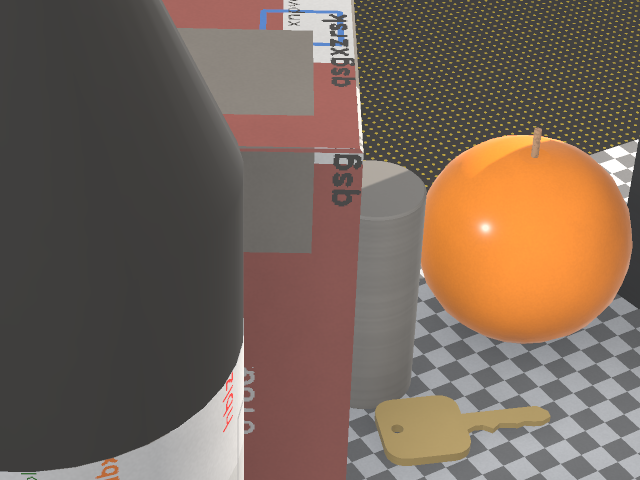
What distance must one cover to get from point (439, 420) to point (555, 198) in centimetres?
8.0

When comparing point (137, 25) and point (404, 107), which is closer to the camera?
point (137, 25)

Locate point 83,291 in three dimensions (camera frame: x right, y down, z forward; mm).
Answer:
(-37, 8, 237)

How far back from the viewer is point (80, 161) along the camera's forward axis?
0.233 metres

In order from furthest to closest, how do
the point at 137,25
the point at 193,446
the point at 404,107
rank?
the point at 404,107 > the point at 193,446 > the point at 137,25

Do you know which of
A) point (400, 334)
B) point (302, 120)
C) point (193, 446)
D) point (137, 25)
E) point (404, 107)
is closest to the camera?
point (137, 25)

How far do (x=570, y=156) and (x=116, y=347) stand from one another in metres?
0.282

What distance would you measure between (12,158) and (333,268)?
0.416 ft

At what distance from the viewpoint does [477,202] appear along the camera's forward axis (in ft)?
1.599

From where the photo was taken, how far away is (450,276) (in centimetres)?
49.4

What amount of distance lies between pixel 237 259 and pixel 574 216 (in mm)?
236

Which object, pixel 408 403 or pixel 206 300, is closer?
pixel 206 300

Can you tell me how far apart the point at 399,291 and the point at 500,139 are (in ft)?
0.247

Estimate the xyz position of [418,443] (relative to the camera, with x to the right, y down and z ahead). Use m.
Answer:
(0.031, 0.064, 0.476)

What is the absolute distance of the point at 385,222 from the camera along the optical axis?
44.9 cm

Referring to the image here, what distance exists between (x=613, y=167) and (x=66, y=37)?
417 mm

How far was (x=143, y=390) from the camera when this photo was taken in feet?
0.834

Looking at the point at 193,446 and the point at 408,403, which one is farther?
the point at 408,403

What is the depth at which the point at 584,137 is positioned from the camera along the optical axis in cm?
179.7

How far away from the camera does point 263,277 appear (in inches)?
13.62

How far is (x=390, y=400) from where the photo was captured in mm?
492

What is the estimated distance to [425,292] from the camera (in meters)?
0.544

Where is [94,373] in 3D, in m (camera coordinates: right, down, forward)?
(-0.037, 0.022, 0.247)
